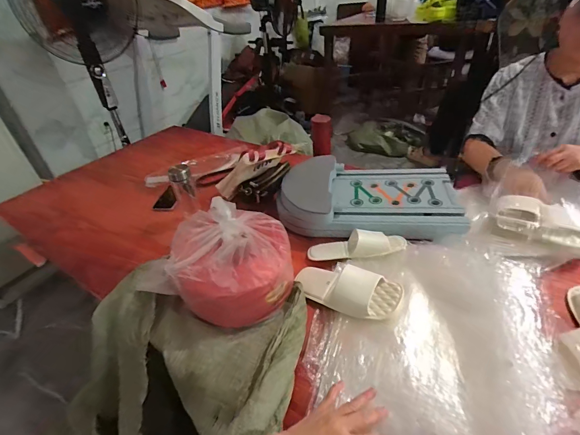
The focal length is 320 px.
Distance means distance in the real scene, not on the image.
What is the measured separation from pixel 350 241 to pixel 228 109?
5.809ft

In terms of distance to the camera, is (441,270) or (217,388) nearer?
(217,388)

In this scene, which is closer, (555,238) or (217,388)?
(217,388)

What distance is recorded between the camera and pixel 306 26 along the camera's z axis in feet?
7.915

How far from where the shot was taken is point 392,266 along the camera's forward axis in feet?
2.399

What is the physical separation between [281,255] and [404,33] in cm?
235.6

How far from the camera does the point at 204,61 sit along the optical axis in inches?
71.20

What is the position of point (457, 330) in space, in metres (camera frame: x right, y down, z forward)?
(0.304, 0.205, 0.581)

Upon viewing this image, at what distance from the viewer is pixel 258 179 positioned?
1016 millimetres

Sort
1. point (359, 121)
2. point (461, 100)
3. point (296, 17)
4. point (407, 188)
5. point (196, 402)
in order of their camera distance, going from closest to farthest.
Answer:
point (196, 402) → point (407, 188) → point (461, 100) → point (296, 17) → point (359, 121)

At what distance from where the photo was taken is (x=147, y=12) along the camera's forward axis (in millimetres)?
1471

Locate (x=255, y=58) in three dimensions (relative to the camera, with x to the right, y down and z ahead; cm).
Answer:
(-25.6, -115.6, 229.0)

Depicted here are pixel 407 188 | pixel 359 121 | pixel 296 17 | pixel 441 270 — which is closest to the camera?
pixel 441 270

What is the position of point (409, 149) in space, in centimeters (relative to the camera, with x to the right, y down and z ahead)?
(78.2, -44.8, 208.2)

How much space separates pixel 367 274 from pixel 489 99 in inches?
29.88

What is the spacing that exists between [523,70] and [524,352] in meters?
0.855

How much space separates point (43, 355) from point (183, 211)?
84.0 centimetres

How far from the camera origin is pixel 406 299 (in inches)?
25.57

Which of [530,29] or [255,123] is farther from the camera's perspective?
[255,123]

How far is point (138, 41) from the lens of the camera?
1.886 m

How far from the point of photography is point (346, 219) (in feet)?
2.845

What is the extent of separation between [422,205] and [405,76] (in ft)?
6.871

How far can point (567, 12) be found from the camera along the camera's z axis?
80.4 centimetres
